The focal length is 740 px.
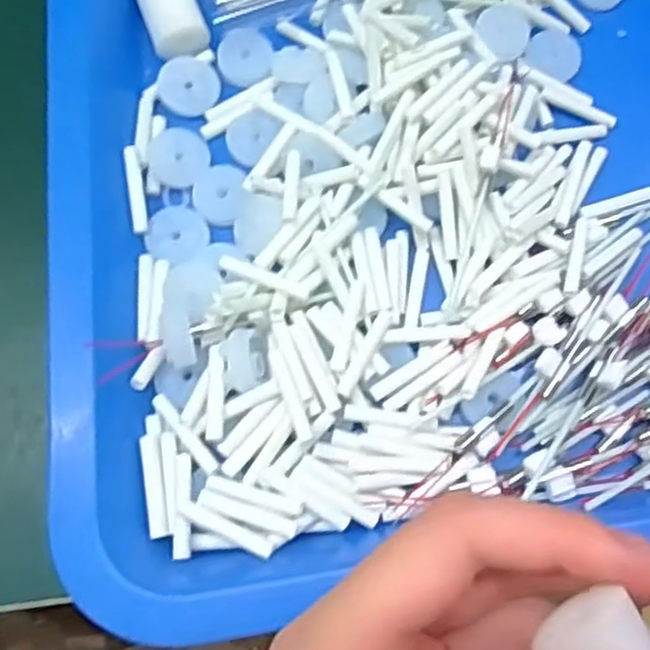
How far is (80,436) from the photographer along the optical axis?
223mm

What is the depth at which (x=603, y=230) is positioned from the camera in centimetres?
25.1

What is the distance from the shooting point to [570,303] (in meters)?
0.24

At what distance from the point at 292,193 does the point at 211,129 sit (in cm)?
4.9

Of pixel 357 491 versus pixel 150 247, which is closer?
pixel 357 491

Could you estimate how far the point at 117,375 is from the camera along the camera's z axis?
23.7cm

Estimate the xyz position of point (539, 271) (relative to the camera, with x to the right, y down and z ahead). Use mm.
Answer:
(74, -18, 246)

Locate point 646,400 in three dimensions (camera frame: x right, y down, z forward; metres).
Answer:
(0.107, 0.025, 0.237)

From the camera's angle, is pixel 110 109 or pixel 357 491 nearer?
pixel 357 491

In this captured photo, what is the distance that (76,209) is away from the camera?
241 mm

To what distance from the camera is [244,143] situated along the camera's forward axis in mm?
270

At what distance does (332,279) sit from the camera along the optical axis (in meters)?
0.24

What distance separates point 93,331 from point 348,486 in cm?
9.0

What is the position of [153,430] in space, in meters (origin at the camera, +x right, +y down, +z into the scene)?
(-0.052, 0.032, 0.242)

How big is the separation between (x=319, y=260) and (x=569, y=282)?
0.278 ft

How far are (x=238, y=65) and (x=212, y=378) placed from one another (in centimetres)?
12.2

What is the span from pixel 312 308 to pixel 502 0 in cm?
14.0

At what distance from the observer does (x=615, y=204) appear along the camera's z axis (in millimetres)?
257

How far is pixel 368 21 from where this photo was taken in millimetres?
267

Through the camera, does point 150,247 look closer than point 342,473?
No

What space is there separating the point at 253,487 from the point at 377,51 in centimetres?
15.4
